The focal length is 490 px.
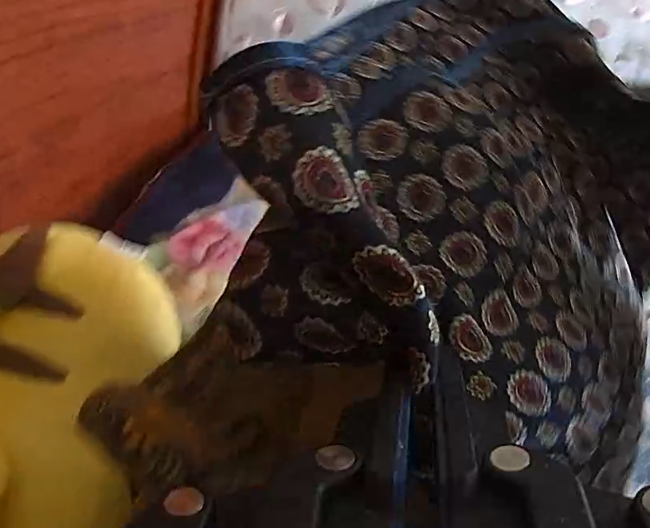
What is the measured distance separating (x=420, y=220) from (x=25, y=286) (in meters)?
0.35

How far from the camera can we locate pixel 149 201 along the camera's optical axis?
2.460 ft

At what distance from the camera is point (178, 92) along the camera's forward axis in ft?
3.22

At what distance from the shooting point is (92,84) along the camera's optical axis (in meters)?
0.67

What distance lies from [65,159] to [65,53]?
15.8 cm

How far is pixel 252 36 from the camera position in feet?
6.09

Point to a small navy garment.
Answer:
(469,201)

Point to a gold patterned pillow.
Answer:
[206,408]

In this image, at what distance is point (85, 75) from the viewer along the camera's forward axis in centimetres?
64.2

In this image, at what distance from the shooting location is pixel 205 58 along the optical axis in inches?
40.79

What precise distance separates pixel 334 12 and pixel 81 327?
1733mm

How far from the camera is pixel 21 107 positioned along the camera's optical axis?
525 mm

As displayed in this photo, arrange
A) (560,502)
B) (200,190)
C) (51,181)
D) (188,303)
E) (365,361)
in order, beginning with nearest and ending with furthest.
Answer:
1. (560,502)
2. (365,361)
3. (188,303)
4. (51,181)
5. (200,190)

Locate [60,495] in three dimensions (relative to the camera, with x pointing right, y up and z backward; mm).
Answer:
(-185, -153, -268)

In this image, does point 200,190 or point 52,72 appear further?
point 200,190

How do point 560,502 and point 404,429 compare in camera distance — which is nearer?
point 560,502

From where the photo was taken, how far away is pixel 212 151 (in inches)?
36.89

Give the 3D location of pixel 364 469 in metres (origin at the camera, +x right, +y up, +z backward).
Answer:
(0.005, -0.035, -0.078)
